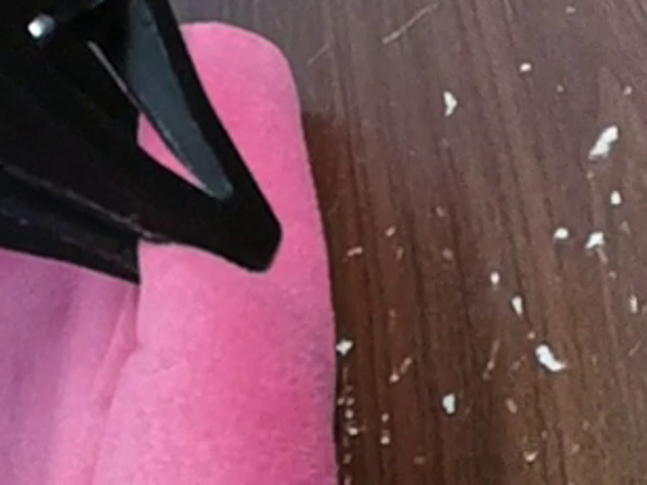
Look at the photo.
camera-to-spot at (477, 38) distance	17.1 cm.
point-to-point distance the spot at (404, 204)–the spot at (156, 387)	7.3 cm.
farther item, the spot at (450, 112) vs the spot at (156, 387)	The spot at (450, 112).
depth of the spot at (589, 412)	11.8 cm.
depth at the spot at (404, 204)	16.1 cm.
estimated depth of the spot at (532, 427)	12.3 cm.
